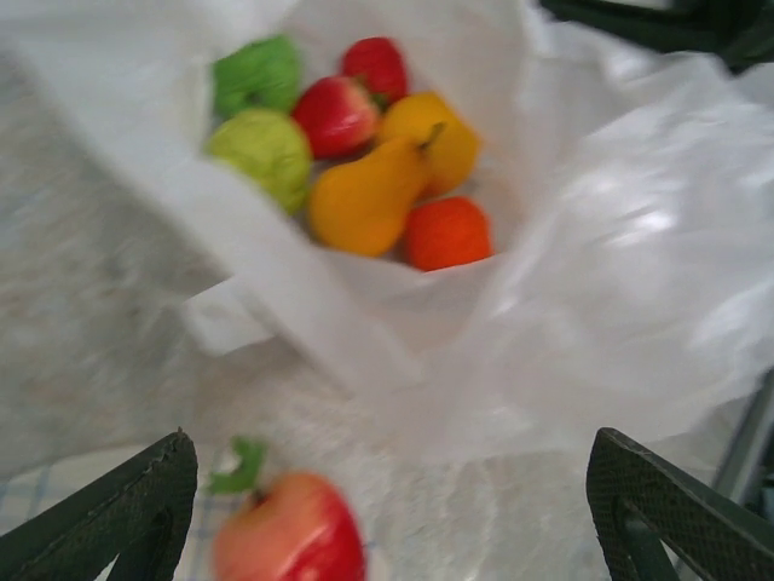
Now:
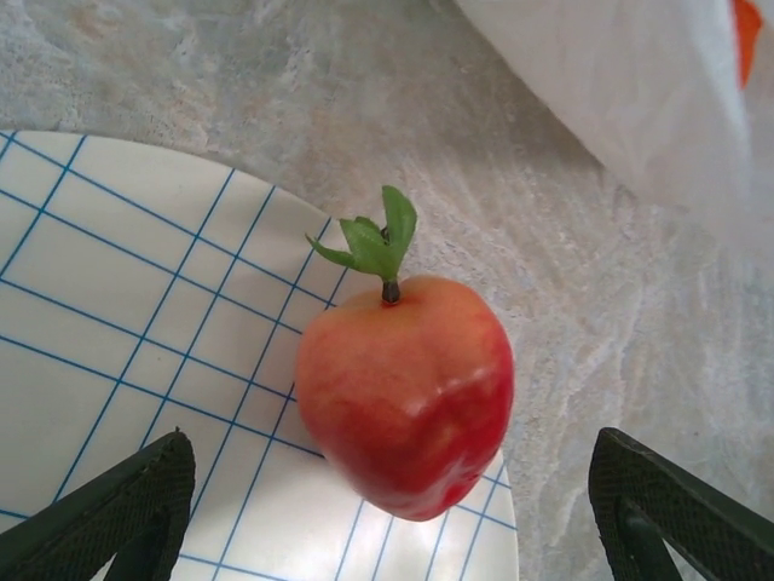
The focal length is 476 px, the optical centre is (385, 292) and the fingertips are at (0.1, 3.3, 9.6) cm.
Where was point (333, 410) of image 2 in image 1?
out of view
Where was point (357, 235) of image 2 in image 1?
[231, 466]
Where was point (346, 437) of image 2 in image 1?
out of view
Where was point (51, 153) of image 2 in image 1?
[26, 489]
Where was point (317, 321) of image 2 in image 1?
[218, 531]
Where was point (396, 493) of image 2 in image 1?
out of view
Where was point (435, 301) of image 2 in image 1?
[284, 493]
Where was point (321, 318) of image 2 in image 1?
[220, 529]
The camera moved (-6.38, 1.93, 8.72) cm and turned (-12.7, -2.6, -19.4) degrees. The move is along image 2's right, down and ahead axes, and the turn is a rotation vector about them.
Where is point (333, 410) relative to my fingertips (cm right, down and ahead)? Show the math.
In image 1: out of view, so can't triangulate
Depth by eye ~ 11.3 cm
Right of the camera = (x - centre x) * depth / focal length = (333 - 385) * 11.3 / 476 = -1.2 cm
Down from the camera = (y - centre y) * depth / focal length = (410 - 292) * 11.3 / 476 = 2.8 cm
From the fingertips = (right, down, depth) - fingertips = (-1.2, 2.8, 11.3) - (0.1, 3.3, 9.6) = (-1.3, -0.5, 1.7) cm
Between the fingers? no
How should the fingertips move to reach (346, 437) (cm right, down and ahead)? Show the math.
In image 1: out of view, so can't triangulate
Depth by eye ~ 11.2 cm
Right of the camera = (x - centre x) * depth / focal length = (346 - 385) * 11.2 / 476 = -0.9 cm
Down from the camera = (y - centre y) * depth / focal length = (437 - 292) * 11.2 / 476 = 3.4 cm
From the fingertips = (right, down, depth) - fingertips = (-0.9, 3.4, 11.2) - (0.1, 3.3, 9.6) = (-1.0, 0.1, 1.6) cm
Between the fingers? maybe
